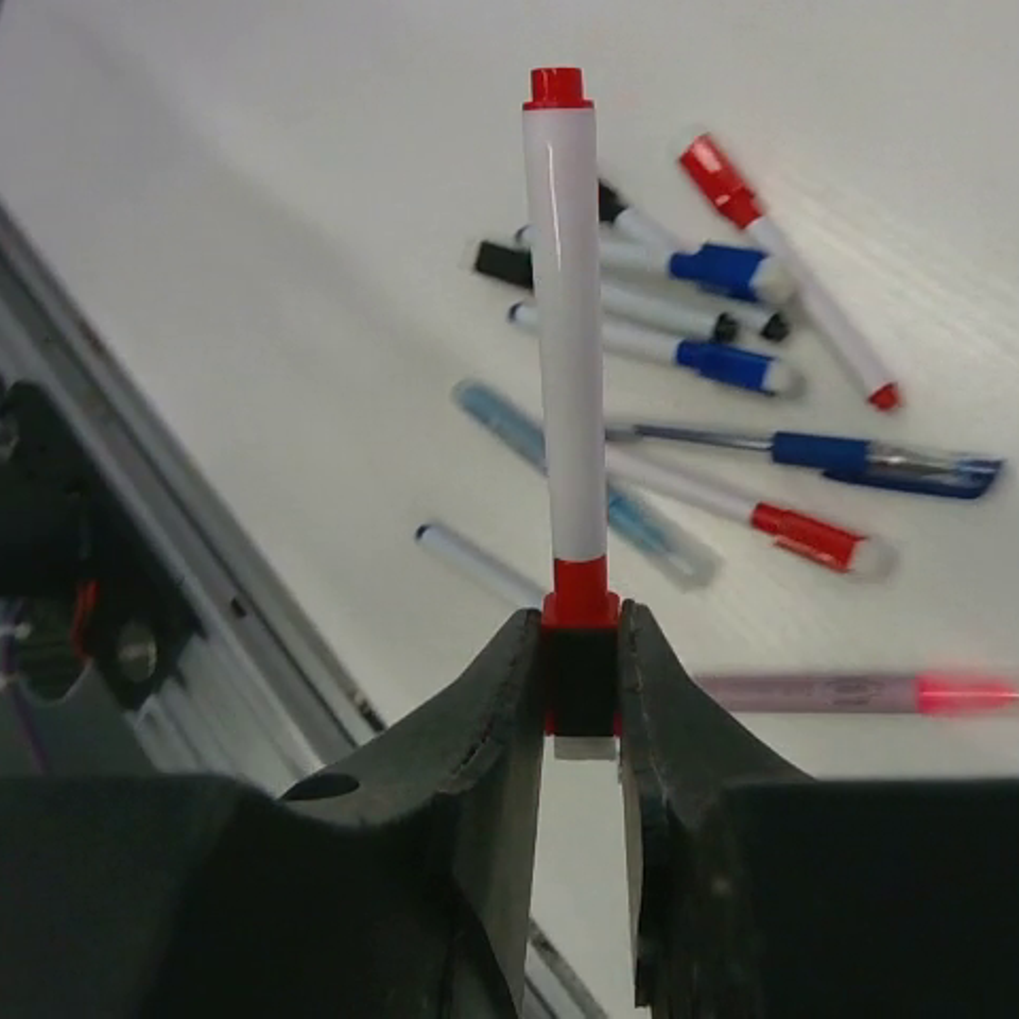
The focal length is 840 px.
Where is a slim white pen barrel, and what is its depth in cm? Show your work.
Pixel: (559, 136)
Opposite edges: (558, 110), (582, 561)
Size in the image = √((582 - 558)² + (561 - 110)²) = 452 px
Physical size ≈ 6.6 cm
Depth = focal length × physical size / size in the image = 840 × 6.6 / 452 = 12.3 cm
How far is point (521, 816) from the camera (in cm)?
10.0
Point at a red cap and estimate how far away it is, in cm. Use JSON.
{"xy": [705, 160], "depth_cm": 26.1}
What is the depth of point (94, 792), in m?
0.03
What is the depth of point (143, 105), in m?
0.42
